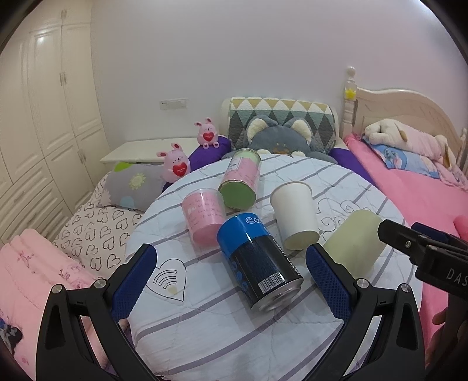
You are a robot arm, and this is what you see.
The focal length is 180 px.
The pink cup at (x=204, y=205) width?
Answer: Something like 58 mm.
how long the pink cup at (x=204, y=205) is?
Answer: It's 87 mm long.
how far is the pink cup at (x=204, y=205) from the grey plush cushion at (x=132, y=185) in real life
Answer: About 918 mm, straight-line.
